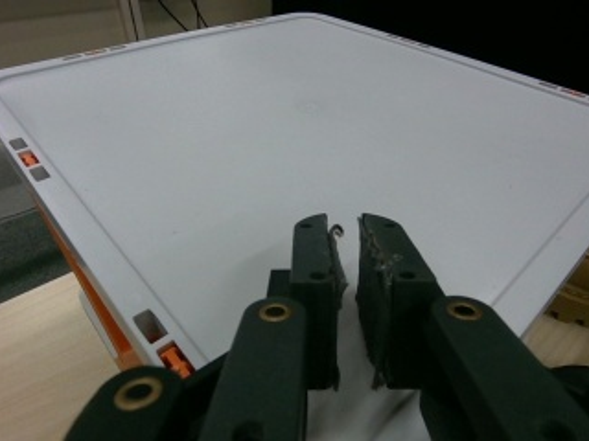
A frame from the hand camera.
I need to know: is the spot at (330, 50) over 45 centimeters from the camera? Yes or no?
no
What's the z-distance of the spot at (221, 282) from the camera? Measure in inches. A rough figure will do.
4 inches
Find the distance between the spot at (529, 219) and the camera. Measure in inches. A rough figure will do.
5 inches
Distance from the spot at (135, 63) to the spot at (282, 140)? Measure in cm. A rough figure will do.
12 centimeters
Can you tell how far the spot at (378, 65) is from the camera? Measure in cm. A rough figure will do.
24 centimeters
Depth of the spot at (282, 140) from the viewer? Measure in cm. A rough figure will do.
17 centimeters
